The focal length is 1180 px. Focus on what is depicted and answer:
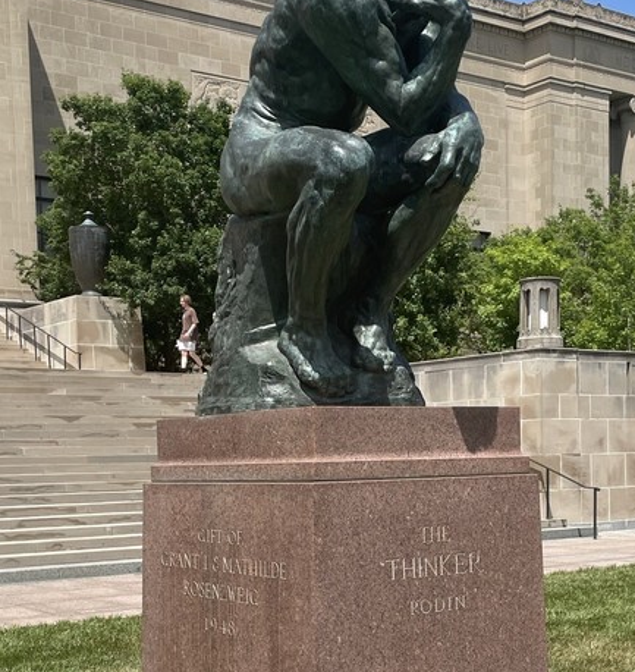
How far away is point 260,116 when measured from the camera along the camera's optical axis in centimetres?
537

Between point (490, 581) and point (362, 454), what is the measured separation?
785 millimetres

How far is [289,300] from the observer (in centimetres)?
515

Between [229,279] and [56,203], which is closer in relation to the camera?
[229,279]

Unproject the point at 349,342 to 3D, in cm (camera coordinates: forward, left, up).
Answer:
(527, -14, -3)

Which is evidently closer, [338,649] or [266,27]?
[338,649]

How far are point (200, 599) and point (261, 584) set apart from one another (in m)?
0.47

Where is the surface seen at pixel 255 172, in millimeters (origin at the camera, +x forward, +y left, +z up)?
(5171, 268, 711)

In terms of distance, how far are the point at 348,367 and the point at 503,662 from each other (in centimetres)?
140

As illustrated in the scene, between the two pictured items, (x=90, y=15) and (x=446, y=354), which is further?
(x=90, y=15)

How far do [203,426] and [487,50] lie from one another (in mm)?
51276

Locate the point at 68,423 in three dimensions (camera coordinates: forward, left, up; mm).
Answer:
(20713, 4382, -1537)

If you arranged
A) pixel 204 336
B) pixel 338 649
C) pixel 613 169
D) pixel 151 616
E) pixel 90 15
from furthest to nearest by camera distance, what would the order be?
1. pixel 613 169
2. pixel 90 15
3. pixel 204 336
4. pixel 151 616
5. pixel 338 649

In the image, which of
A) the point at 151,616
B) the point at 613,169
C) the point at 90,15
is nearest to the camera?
the point at 151,616

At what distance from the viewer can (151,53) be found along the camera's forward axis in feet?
143

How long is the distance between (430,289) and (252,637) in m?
27.2

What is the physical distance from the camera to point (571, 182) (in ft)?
180

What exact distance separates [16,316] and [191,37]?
1793 cm

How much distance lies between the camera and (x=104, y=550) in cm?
1539

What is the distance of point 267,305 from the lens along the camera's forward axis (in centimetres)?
538

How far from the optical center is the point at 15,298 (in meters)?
34.2

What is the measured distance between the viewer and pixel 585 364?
21048 mm

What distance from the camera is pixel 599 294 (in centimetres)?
3792
